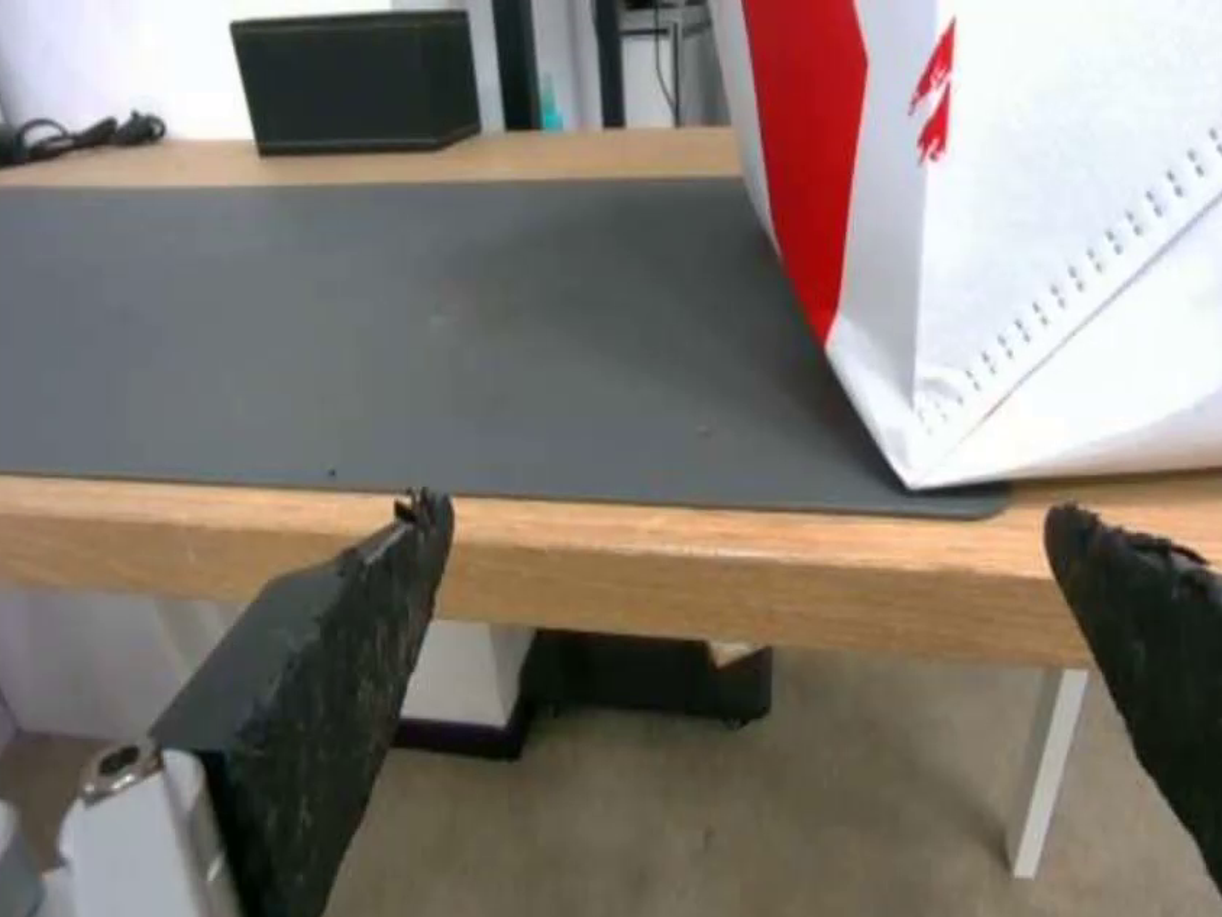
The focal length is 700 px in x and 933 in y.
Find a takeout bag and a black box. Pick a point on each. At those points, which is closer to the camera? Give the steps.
Takeout bag: at (1073, 229), depth ≈ 19.8 cm
Black box: at (349, 81), depth ≈ 70.3 cm
Depths: 19.8 < 70.3
Answer: takeout bag
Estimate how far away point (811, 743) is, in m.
1.216
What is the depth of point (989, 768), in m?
1.169
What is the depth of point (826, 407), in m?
0.250
